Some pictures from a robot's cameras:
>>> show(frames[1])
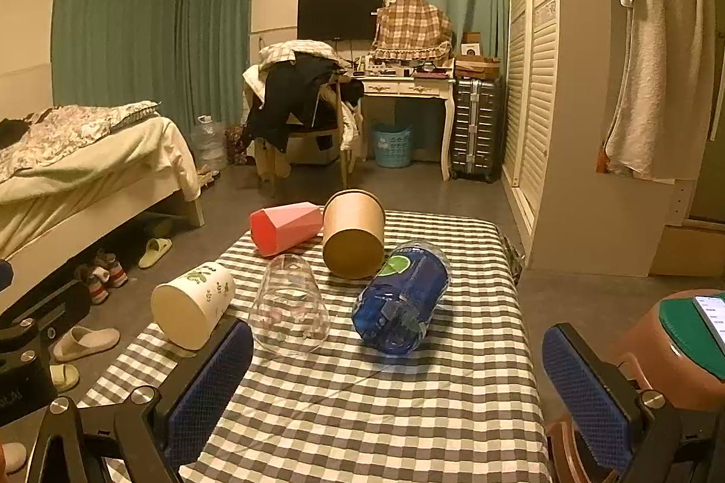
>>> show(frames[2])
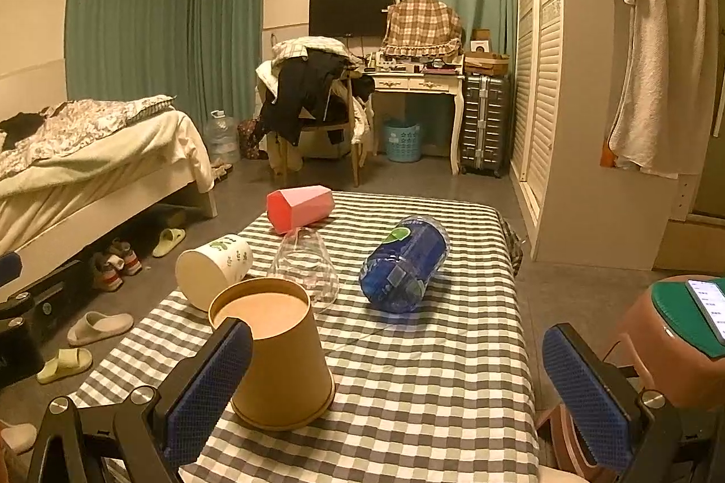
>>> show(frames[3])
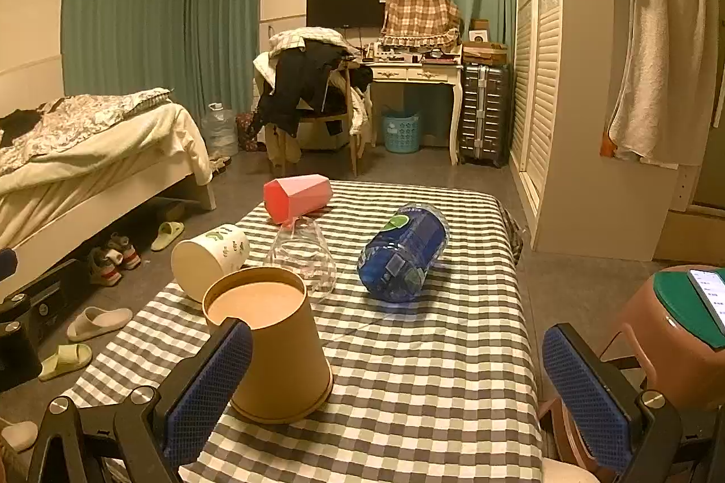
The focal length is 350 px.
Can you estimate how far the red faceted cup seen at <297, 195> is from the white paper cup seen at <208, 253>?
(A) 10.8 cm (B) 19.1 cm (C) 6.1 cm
B
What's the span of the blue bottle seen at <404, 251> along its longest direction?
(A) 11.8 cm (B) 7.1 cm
A
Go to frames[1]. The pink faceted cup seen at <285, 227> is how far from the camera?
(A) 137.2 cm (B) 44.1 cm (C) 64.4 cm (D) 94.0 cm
B
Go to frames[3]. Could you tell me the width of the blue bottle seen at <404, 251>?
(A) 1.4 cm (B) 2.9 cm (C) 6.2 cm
C
